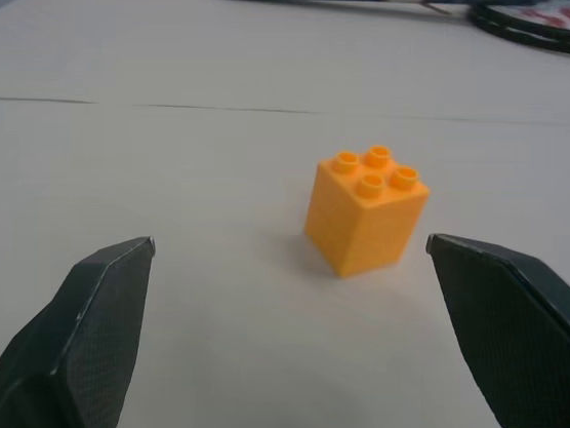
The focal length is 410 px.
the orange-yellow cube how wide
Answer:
4.0 cm wide.
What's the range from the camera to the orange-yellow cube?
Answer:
13.6 cm.
